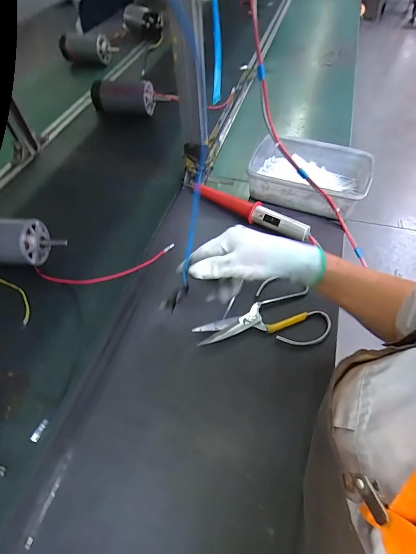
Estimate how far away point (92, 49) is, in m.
1.05
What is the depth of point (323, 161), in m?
0.59
